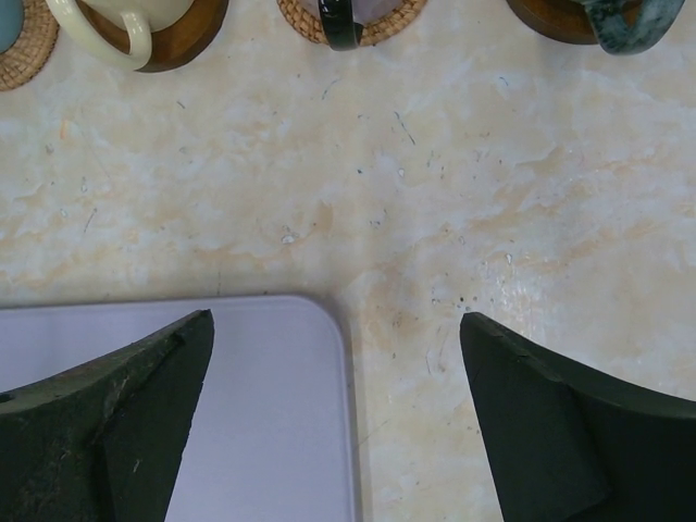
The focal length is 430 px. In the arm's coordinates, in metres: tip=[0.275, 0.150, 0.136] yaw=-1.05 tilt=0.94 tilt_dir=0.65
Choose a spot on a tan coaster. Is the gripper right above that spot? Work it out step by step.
Tan coaster: at (302, 22)
Spot straight below the gripper: (372, 307)
Offset right in the picture ≈ -0.044 m
Offset up in the picture ≈ 0.182 m
Picture right, in the arm's axes = (cos(yaw), sin(yaw)) = (cos(-1.05), sin(-1.05)) = (0.498, -0.867)
Picture up, in the arm's axes = (-sin(yaw), cos(yaw)) = (0.867, 0.498)
Move = offset right × picture right + offset up × picture up = -0.044 × (0.498, -0.867) + 0.182 × (0.867, 0.498) = (0.136, 0.129) m
Goal = tip + move = (0.275, 0.150) + (0.136, 0.129) = (0.411, 0.279) m
Length of the move = √(0.136² + 0.129²) = 0.187 m
Lined up (within 0.02 m)? 0.187 ≥ 0.02, so no
